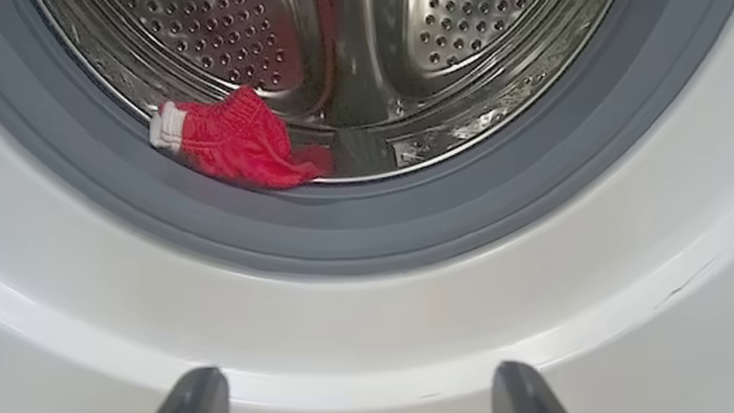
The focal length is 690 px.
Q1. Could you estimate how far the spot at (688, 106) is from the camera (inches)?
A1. Approximately 11.5 in.

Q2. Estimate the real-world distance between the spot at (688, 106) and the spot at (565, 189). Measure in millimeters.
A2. Approximately 60 mm.

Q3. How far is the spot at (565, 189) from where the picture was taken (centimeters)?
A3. Its depth is about 30.7 cm.

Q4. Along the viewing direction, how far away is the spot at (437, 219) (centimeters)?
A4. 31.4 cm or so.

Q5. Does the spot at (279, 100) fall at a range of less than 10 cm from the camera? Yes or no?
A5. No

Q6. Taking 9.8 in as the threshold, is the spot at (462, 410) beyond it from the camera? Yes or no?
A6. Yes

